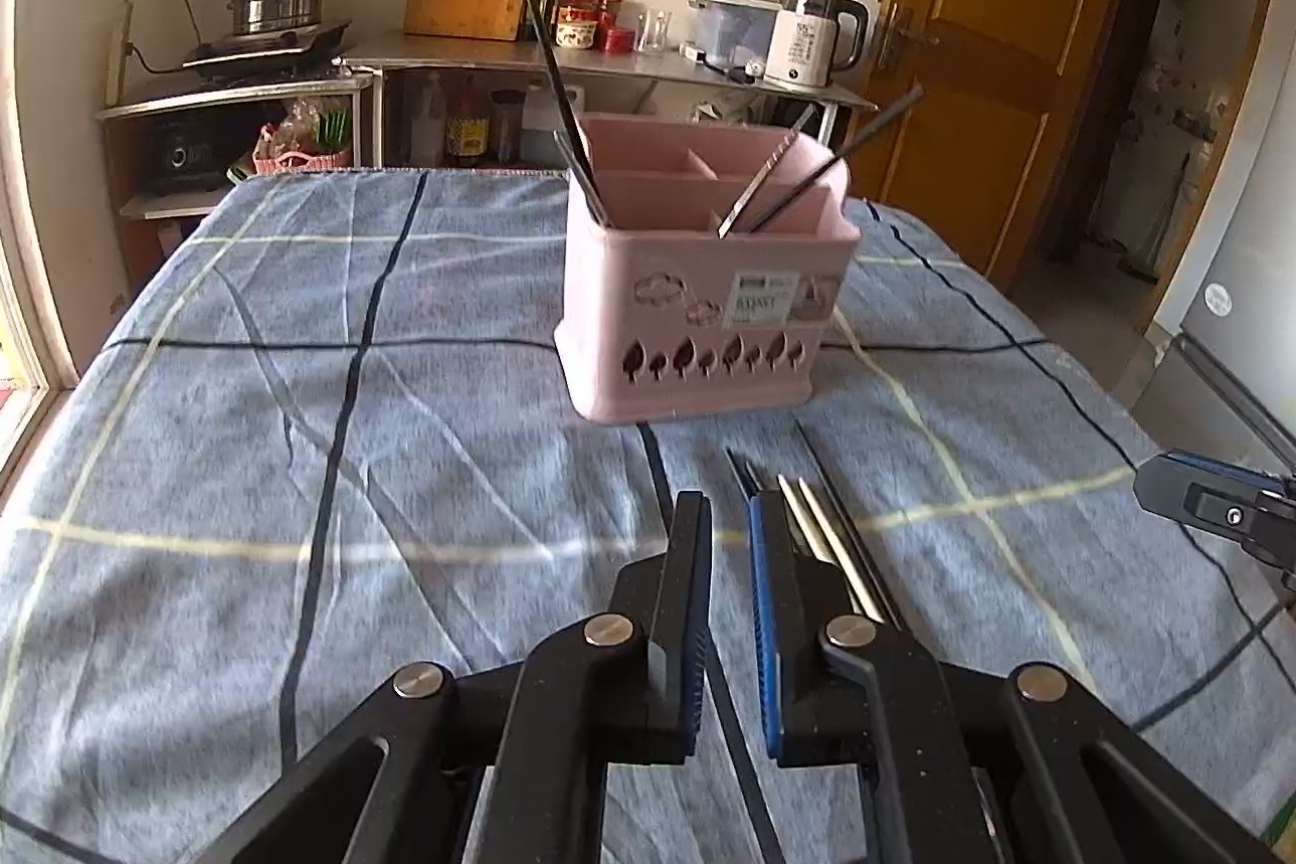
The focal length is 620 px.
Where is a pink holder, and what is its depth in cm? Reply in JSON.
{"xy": [680, 319], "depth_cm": 31.4}
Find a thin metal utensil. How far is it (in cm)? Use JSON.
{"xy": [763, 173], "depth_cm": 32.3}
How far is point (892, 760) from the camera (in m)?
0.056
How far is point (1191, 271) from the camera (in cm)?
228.5
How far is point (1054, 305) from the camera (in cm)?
257.8
